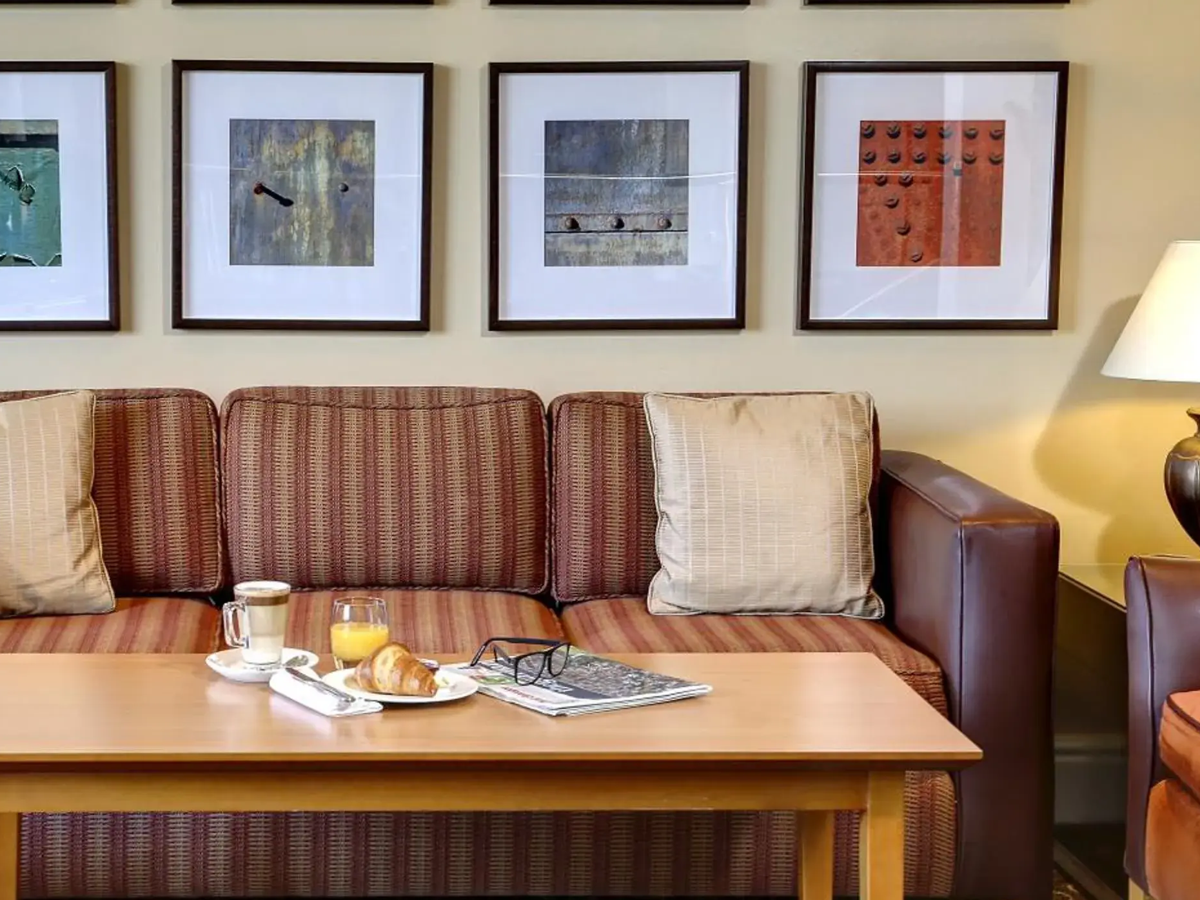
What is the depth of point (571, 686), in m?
2.250
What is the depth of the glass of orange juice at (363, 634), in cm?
233.4
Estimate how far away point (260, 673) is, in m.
2.346
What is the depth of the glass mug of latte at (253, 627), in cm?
233.6
